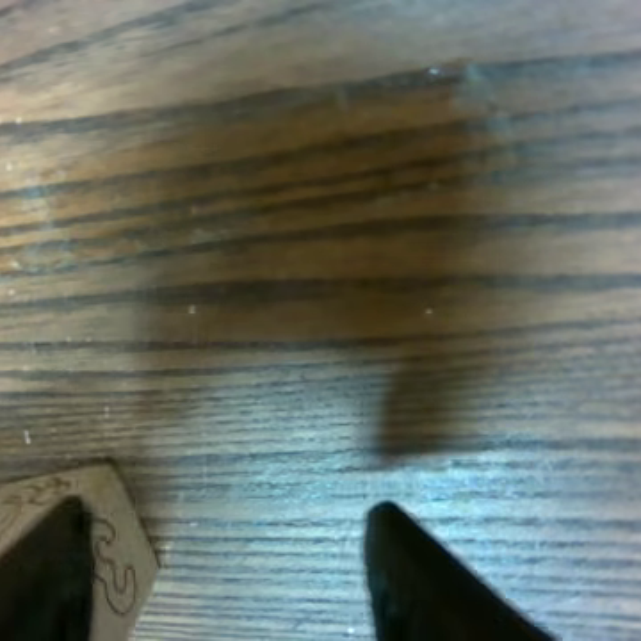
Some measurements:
As the gripper's camera sees it, which way, up or down, to aim at the end block @ (107, 533)?

down

Where does the end block @ (107, 533) sit, left or right, with respect to the gripper?

left

In this picture, how far from the camera is the end block @ (107, 533)?

11.4 centimetres

